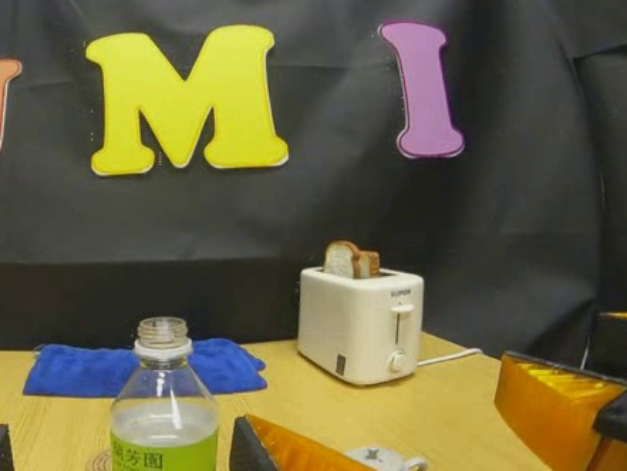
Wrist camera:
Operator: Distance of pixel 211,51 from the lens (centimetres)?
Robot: 71.8
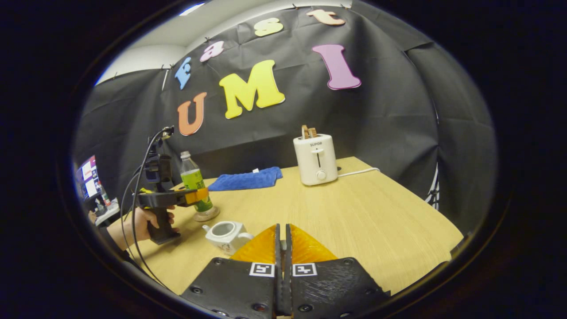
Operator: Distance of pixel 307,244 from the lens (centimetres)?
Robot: 10.2
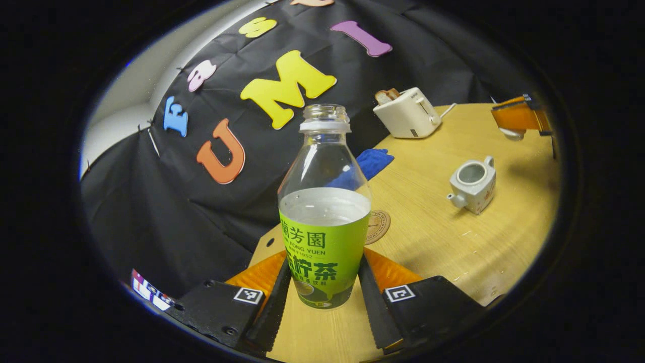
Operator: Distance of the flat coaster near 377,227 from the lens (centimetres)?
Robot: 29.0
